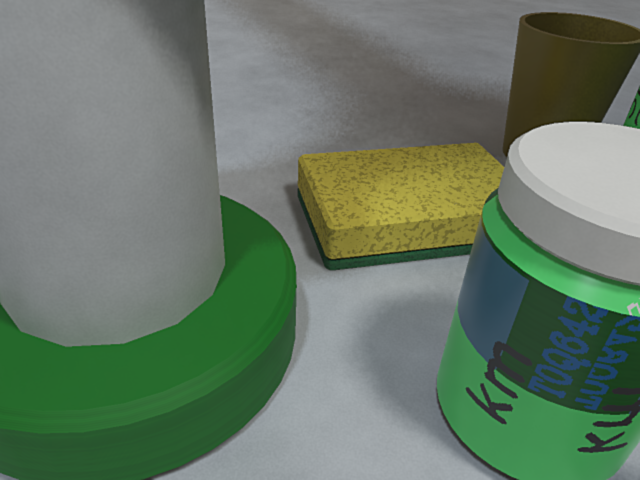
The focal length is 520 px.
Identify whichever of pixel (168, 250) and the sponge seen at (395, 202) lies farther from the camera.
the sponge seen at (395, 202)
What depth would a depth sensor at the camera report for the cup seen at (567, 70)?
about 0.288 m
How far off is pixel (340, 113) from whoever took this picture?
about 0.394 m
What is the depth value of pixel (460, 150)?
about 0.292 m
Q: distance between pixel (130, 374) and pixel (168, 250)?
about 0.036 m
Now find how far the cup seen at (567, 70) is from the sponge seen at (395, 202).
about 0.134 m
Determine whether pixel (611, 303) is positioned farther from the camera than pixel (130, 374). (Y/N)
N
